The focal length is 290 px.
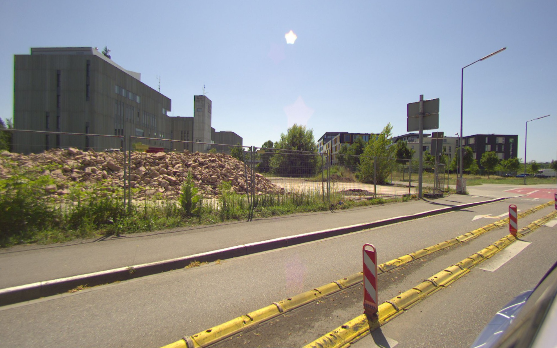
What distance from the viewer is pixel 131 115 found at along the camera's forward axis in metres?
74.4

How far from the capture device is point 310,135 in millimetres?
50451

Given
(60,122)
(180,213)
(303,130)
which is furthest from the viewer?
(60,122)

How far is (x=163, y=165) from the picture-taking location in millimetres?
14793

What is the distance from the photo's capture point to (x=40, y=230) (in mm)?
5469

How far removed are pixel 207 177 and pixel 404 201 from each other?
940 cm

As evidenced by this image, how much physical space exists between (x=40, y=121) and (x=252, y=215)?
72.8m

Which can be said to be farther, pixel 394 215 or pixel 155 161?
pixel 155 161

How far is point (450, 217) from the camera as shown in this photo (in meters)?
9.78

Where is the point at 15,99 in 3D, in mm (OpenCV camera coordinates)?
(-54990, -14619, 61106)

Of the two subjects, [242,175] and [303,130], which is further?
[303,130]

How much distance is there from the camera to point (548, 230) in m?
7.44

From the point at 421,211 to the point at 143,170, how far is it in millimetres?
12484

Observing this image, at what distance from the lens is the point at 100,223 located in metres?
6.15

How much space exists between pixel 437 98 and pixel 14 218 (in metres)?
16.3

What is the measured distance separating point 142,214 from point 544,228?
10470 millimetres

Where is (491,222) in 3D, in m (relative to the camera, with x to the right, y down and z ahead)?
(6.59, 1.52, 8.76)

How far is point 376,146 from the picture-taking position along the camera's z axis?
103 feet

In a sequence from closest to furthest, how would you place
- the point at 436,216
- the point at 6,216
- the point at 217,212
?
the point at 6,216, the point at 217,212, the point at 436,216

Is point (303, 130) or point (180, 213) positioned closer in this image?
point (180, 213)

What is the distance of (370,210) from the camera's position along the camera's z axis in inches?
404

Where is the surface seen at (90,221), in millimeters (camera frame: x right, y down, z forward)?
(-3874, 1032, 6066)

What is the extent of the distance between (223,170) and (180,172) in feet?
7.54
